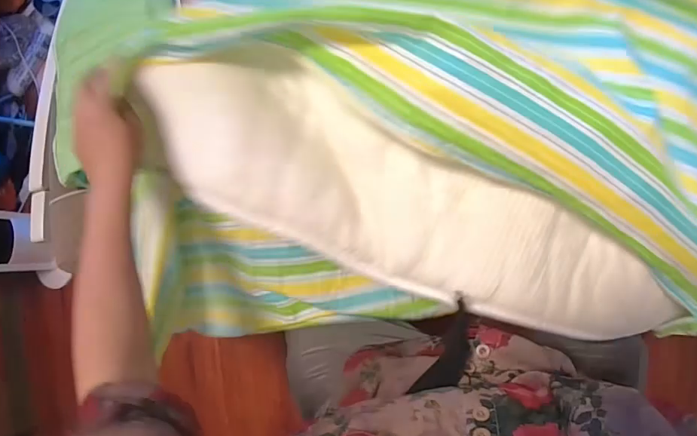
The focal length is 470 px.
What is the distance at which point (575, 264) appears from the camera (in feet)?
1.296

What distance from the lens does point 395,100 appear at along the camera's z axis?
14.39 inches

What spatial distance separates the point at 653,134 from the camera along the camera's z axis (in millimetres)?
325

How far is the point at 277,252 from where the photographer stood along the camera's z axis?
54.7cm

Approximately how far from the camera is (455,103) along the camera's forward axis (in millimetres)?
341

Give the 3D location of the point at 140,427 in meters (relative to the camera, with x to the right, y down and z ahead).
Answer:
(-0.151, 0.132, 0.274)

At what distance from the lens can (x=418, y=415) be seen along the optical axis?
307 mm

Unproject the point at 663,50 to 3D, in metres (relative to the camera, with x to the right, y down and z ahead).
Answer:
(0.278, -0.173, 0.343)

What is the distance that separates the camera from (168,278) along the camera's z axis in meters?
0.573

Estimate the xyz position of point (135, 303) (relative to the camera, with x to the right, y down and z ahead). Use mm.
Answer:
(-194, 66, 380)

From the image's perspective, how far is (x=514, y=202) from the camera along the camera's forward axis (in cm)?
38.4

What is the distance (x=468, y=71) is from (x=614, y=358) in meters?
0.363

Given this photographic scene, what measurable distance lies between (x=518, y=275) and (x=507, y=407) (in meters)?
0.126

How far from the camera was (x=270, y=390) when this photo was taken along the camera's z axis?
3.687ft
